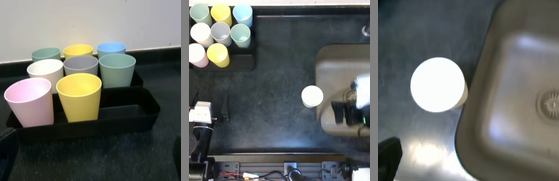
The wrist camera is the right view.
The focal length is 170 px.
Prompt: how far left-right is the white cup @ (438, 84) relative to the hand
Answer in cm. Roughly is fine.
Response: left by 6

Prompt: How far in the gripper's pointing direction does the white cup @ (438, 84) lie beyond the fingertips? Answer in cm. Roughly is fine. Leave out the unit.
Response: 13

